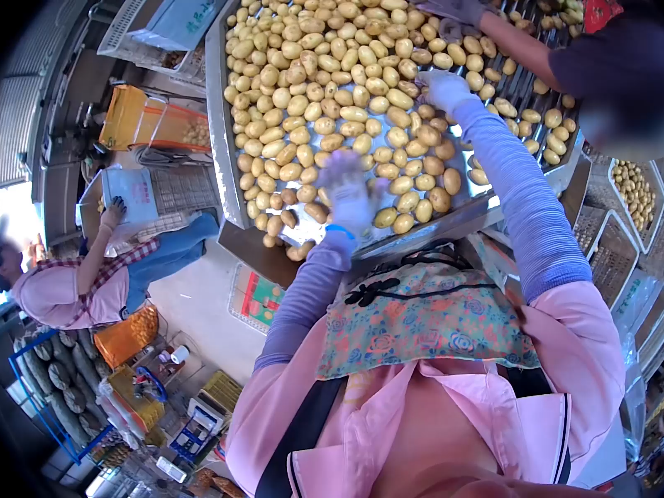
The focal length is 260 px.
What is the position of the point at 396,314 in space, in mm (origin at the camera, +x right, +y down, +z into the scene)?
(71, 74, 274)

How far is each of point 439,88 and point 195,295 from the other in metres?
2.12

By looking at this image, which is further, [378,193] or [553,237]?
[378,193]

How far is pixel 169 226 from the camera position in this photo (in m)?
1.49

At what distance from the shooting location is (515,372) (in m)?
0.16

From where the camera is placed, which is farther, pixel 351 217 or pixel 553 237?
pixel 351 217

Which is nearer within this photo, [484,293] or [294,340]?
[484,293]

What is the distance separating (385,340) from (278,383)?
0.390 ft

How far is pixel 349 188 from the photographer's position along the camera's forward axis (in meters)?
0.48

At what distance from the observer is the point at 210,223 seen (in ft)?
5.31

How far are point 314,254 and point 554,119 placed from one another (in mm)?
611

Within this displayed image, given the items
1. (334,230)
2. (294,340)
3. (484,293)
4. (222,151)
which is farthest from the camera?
(222,151)

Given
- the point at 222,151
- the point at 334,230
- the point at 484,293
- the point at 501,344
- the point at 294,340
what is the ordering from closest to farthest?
the point at 501,344 < the point at 484,293 < the point at 294,340 < the point at 334,230 < the point at 222,151

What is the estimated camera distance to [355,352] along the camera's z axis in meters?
0.24

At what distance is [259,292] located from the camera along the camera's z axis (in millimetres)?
1071

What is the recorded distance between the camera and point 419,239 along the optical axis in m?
0.48

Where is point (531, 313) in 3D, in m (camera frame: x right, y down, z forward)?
(0.209, 0.070, 0.202)

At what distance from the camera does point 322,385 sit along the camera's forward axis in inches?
8.80

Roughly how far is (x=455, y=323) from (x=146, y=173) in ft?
4.43

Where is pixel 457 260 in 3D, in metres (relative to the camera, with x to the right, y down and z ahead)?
(0.228, 0.022, 0.424)

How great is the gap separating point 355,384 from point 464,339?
106 millimetres

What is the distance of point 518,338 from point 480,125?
299 millimetres

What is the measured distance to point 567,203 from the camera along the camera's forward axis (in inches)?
24.24
